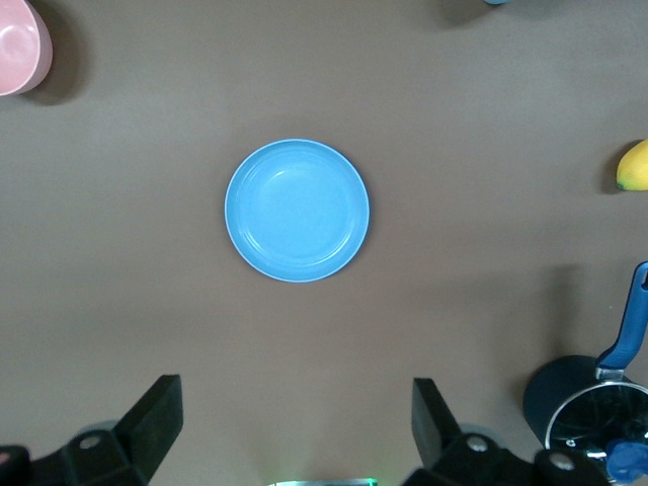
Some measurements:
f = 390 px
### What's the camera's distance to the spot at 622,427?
57.3 cm.

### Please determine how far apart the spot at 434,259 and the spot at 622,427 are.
37.3 cm.

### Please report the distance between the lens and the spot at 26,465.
10.3 cm.

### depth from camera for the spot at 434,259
57.2 cm.

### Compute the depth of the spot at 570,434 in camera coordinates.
58.3 cm.

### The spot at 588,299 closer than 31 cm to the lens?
No.

